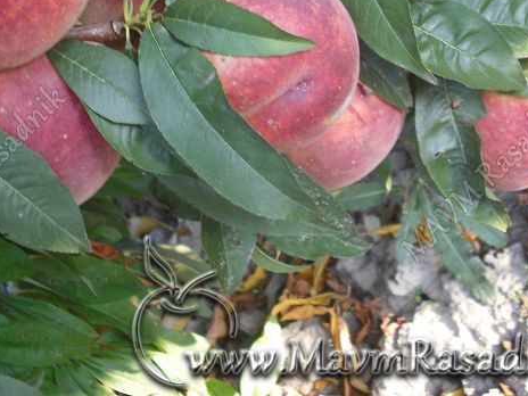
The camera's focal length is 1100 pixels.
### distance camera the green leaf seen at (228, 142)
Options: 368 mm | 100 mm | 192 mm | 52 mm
368 mm

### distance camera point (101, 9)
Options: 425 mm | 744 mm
425 mm

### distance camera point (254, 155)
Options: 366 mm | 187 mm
366 mm

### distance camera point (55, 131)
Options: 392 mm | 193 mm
392 mm

